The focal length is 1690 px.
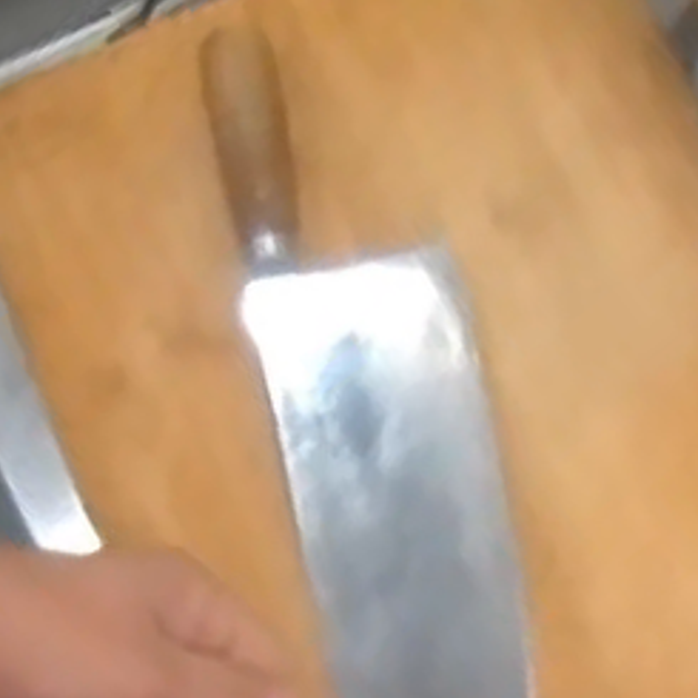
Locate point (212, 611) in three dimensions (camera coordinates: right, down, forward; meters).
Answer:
(-0.038, 0.073, 0.468)

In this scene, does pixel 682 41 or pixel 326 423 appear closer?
pixel 326 423

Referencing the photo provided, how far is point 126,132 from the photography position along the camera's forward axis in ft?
2.33

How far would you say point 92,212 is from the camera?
709 millimetres

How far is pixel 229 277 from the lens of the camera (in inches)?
26.85

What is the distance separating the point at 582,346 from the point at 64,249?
0.22m

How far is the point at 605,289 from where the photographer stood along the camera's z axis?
67.2 cm

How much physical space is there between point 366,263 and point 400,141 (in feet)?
0.17

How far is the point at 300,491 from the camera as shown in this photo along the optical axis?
2.165 ft

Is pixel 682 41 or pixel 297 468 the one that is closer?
pixel 297 468

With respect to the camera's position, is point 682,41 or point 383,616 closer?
point 383,616

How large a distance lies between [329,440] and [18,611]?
9.05 inches

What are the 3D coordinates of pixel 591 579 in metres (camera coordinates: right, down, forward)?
(0.093, 0.089, 0.648)

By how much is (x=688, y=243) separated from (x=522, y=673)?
185mm

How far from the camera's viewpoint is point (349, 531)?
2.145 ft

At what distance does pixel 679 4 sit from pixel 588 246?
0.522 ft

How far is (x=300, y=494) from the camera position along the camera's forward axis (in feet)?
2.16

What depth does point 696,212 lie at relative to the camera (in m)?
0.69

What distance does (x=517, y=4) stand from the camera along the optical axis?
732 millimetres

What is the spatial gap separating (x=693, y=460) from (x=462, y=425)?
91 millimetres

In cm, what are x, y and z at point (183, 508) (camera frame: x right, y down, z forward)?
(-6.5, 6.3, 66.5)
